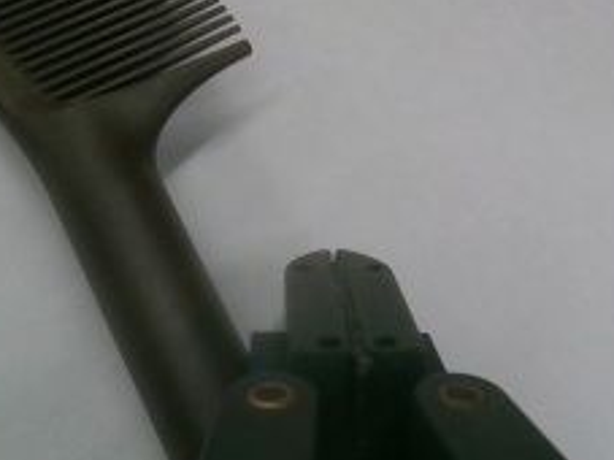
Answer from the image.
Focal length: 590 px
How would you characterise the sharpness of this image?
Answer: The image is somewhat soft and grainy, with little fine detail.
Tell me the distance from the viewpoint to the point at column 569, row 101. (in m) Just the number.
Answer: 0.166
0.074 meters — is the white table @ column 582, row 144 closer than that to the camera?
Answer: no
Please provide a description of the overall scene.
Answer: A dark comb with a thick handle lies on a plain, pale surface, its toothed end extending beyond the upper left of the view. The dark jaws of a gripper, closed together, rise from the bottom of the image and overlap part of the handle in view.
